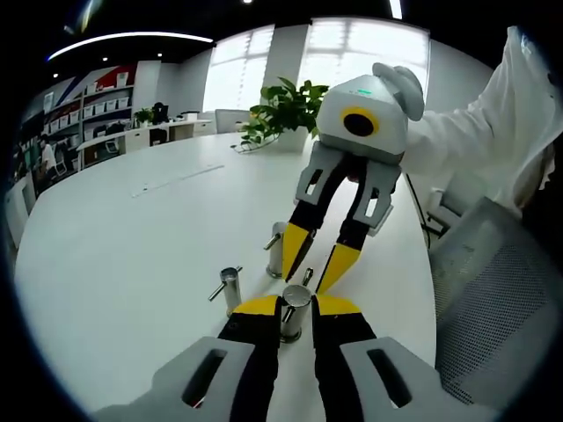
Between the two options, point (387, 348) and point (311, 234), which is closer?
point (387, 348)

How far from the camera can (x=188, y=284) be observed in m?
0.17

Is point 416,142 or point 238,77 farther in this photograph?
point 238,77

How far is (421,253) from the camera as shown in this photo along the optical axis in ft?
0.94

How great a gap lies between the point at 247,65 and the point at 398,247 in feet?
12.15

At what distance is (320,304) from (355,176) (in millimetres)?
131

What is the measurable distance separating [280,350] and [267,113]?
864 millimetres

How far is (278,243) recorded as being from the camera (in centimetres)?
18.2

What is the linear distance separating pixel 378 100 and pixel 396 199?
50.6 centimetres

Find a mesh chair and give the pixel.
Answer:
[493, 299]

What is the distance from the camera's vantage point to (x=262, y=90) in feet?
2.42

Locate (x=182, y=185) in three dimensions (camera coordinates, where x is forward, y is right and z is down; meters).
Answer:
(0.377, -0.260, -0.069)

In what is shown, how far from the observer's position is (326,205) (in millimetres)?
168

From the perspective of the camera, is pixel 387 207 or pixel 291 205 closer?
pixel 387 207

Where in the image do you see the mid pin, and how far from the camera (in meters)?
(230,286), 0.123 meters

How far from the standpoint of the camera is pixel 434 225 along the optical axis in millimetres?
1927

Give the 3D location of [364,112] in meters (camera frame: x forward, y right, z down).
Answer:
(0.105, 0.048, -0.068)

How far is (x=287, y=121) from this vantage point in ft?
2.41

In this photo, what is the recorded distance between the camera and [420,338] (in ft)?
0.46

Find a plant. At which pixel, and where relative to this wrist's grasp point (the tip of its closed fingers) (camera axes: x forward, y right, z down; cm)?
[281,106], offset (61.2, -5.4, -53.7)
